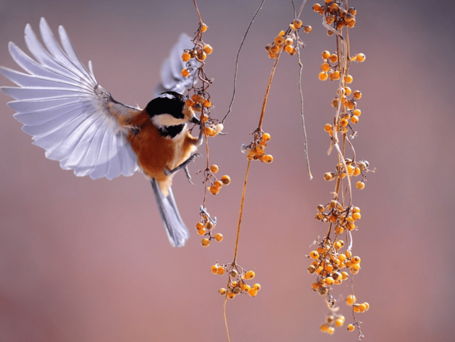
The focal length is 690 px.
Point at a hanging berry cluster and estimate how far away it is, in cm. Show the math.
Location: (205, 127)
Edge pixels: (195, 3), (209, 244)
Apparent size = sqrt((209 - 195)^2 + (244 - 3)^2) = 241 px
True size ≈ 15.5 cm
Depth = focal length * true size / apparent size = 690 * 15.5 / 241 = 44.4 cm
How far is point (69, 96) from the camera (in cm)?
59.8
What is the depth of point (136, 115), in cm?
62.0
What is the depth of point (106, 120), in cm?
63.0
